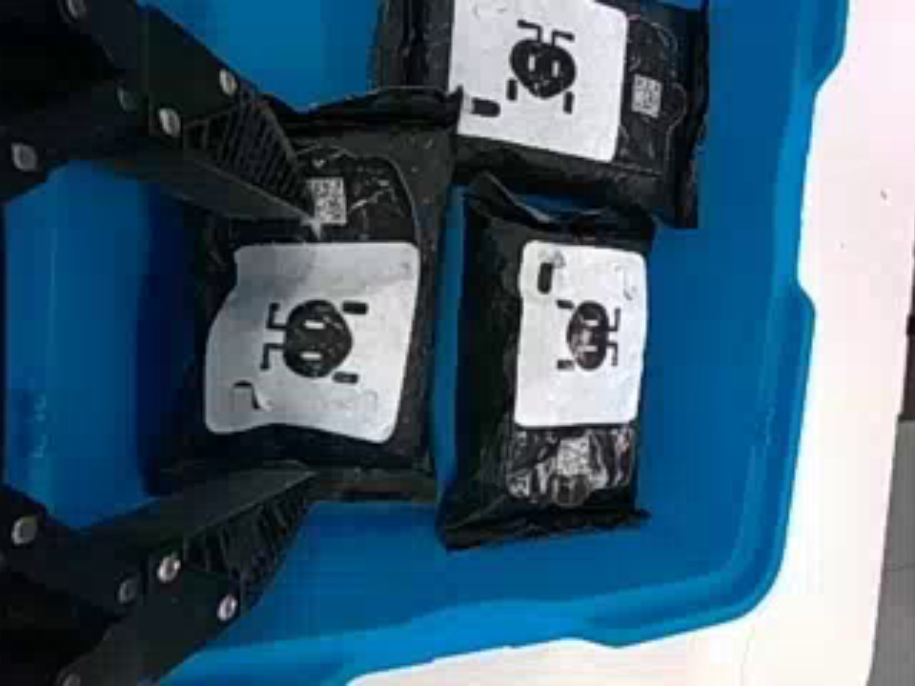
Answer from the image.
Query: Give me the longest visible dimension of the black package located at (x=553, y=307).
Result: 4.5 in
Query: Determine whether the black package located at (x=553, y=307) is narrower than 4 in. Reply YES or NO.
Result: YES
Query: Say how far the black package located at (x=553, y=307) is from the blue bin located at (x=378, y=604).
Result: 4.2 in
